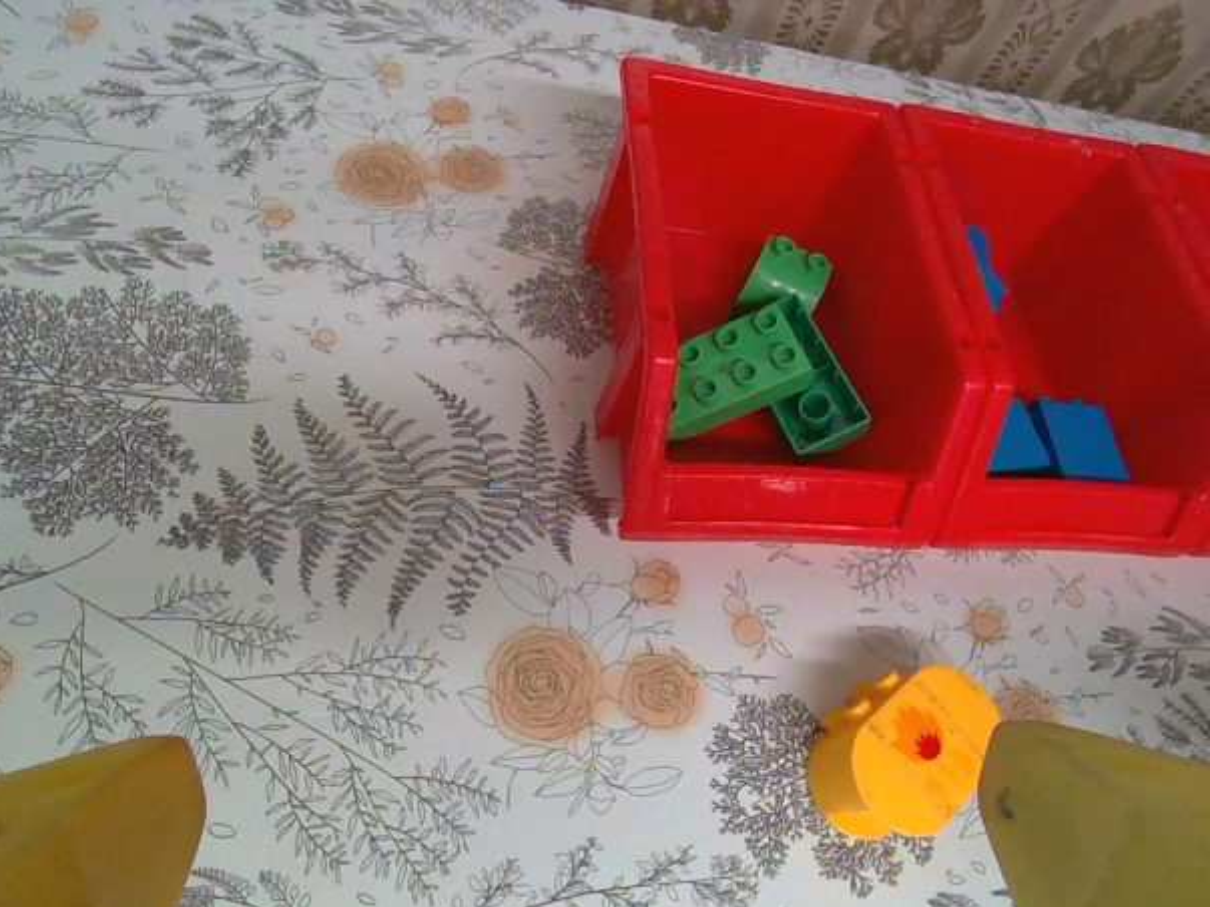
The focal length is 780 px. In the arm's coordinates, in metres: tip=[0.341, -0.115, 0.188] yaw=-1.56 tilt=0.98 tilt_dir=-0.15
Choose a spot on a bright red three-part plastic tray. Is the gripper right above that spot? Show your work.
Bright red three-part plastic tray: at (725, 161)
Where the gripper would land: (462, 858)
Gap right in the image ≈ 0.090 m
Gap up in the image ≈ 0.267 m
Image right, in the arm's axes = (cos(yaw), sin(yaw)) = (cos(-1.56), sin(-1.56)) = (0.011, -1.000)
Image up, in the arm's axes = (-sin(yaw), cos(yaw)) = (1.000, 0.011)
Move = gap right × image right + gap up × image up = 0.090 × (0.011, -1.000) + 0.267 × (1.000, 0.011) = (0.268, -0.087) m
Target = tip + move = (0.341, -0.115) + (0.268, -0.087) = (0.609, -0.202) m
Length of the move = √(0.268² + (-0.087)²) = 0.282 m
Lined up (within 0.02 m)? 0.282 ≥ 0.02, so no
